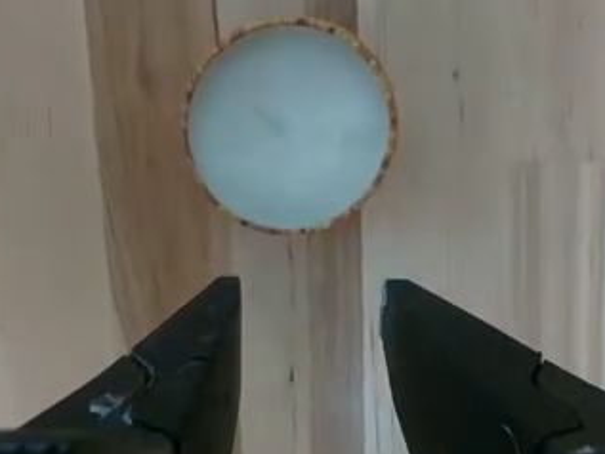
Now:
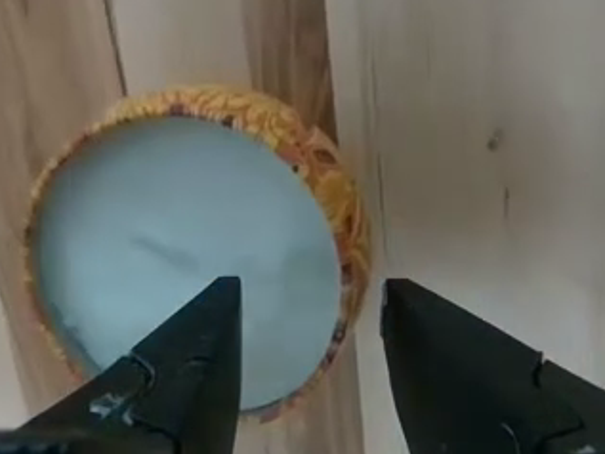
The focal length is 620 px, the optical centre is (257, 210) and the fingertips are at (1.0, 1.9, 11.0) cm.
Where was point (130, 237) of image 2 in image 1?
[251, 109]
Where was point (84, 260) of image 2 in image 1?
[217, 131]
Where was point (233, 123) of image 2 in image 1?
[334, 31]
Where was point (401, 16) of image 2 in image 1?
out of view
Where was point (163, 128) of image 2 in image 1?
[289, 34]
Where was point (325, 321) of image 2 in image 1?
[368, 172]
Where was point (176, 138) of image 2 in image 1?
[296, 42]
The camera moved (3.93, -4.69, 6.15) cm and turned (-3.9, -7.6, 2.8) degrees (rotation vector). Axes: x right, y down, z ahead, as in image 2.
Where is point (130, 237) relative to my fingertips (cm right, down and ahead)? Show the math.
Match in image 1: (251, 109)
Lens distortion: small
Corrected for the turn = (251, 109) rotated by (3.9, 7.6, -2.8) degrees = (328, 63)
Shift in x = 328 - 130 = 198 px
Pixels from centre = 328 - 257 = 71 px
Depth = (focal length · move right - pixels from centre · move ahead) / shift = (620 · 3.93 - 71 · 6.15) / 198 = (2436.6 - 436.65) / 198 = 1999.95 / 198 = 10.1 cm
Right of the camera = (x - centre x) · depth / focal length = (130 - 257) · 10.1 / 620 = -2.1 cm
Down from the camera = (y - centre y) · depth / focal length = (237 - 210) · 10.1 / 620 = 0.4 cm
From the fingertips = (right, down, depth) - fingertips = (-2.1, 0.4, 10.1) - (1.0, 1.9, 11.0) = (-3.1, -1.5, -0.9) cm
Would the fingertips close on that exact spot? maybe
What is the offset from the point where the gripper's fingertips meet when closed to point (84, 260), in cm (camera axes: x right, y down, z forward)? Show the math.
Match in image 1: (217, 131)
Lens distortion: small
Corrected for the turn = (217, 131) rotated by (3.9, 7.6, -2.8) degrees = (294, 88)
Shift in x = 294 - 84 = 210 px
Pixels from centre = 294 - 257 = 37 px
Depth = (focal length · move right - pixels from centre · move ahead) / shift = (620 · 3.93 - 37 · 6.15) / 210 = (2436.6 - 227.55) / 210 = 2209.05 / 210 = 10.5 cm
Right of the camera = (x - centre x) · depth / focal length = (84 - 257) · 10.5 / 620 = -2.9 cm
Down from the camera = (y - centre y) · depth / focal length = (260 - 210) · 10.5 / 620 = 0.8 cm
From the fingertips = (right, down, depth) - fingertips = (-2.9, 0.8, 10.5) - (1.0, 1.9, 11.0) = (-3.9, -1.1, -0.5) cm
Would the fingertips close on that exact spot? maybe
